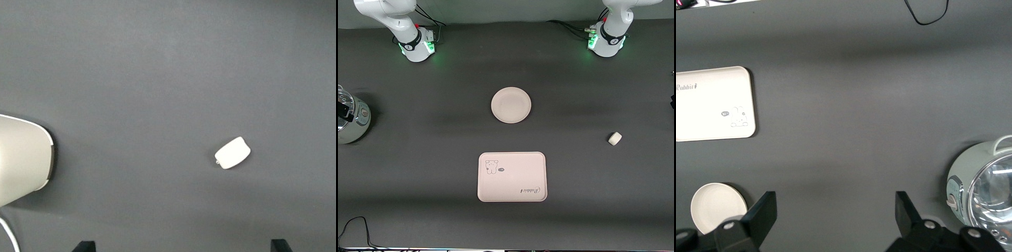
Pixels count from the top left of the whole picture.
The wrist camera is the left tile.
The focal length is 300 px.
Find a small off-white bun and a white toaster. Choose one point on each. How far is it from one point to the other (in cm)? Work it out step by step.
Small off-white bun: pixel (232, 151), depth ≈ 55.5 cm
White toaster: pixel (0, 154), depth ≈ 43.7 cm
Difference across the image ≈ 35.2 cm
Depth difference = 55.5 − 43.7 = 11.8 cm
Straight-line distance = √(difference across the image² + depth difference²) = √(35.2² + 11.8²) = 37.1 cm
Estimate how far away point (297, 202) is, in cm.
57.9
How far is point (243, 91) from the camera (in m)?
0.55
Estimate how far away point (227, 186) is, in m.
0.58
